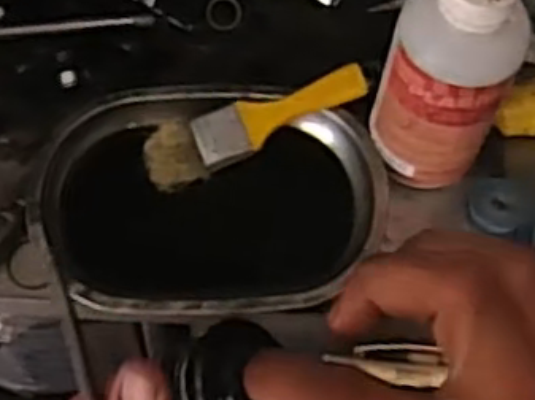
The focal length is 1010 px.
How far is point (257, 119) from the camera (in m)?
0.655
